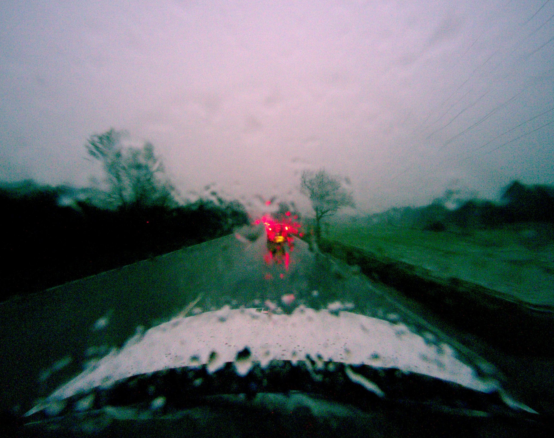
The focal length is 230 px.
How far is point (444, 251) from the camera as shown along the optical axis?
32.2 metres

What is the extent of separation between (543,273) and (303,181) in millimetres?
24619

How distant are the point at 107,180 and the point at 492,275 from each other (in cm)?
3521

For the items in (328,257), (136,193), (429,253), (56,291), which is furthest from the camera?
(429,253)

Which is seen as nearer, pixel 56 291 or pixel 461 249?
pixel 56 291

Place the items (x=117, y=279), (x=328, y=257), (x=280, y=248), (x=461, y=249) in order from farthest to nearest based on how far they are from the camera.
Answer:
(x=461, y=249) → (x=280, y=248) → (x=328, y=257) → (x=117, y=279)

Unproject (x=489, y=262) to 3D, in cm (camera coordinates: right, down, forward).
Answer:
(2122, 429, 2361)

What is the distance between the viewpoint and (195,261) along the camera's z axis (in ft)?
29.5

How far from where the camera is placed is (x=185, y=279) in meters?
6.34

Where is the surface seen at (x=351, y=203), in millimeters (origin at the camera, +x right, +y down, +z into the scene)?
(10170, -2105, 32092)

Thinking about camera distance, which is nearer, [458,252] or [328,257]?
[328,257]

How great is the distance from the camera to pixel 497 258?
87.7 ft

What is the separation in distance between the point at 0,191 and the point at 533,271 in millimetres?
35897

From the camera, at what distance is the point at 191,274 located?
703 cm

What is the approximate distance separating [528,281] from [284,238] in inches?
676

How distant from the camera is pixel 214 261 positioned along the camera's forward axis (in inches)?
351

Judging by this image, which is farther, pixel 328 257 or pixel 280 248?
pixel 280 248

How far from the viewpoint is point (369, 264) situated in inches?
296

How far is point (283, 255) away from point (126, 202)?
15.4 m

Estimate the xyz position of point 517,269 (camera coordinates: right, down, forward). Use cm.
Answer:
(2097, 439, 2069)

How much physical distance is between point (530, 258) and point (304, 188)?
87.7ft

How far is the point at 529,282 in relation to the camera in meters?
16.0

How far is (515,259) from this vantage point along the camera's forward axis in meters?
26.0
